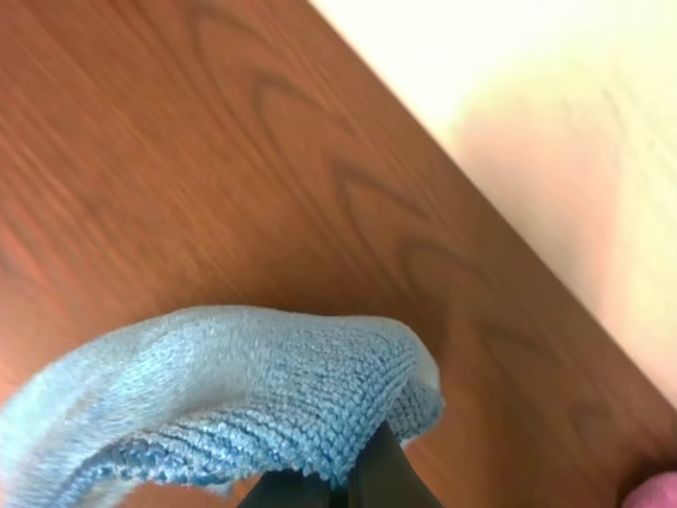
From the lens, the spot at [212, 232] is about 0.372 m away.
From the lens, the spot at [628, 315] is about 0.459 m away.
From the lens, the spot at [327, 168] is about 0.416 m away.
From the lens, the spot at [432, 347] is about 0.418 m away.
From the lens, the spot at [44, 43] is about 0.355 m away.
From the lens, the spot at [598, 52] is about 0.321 m away.
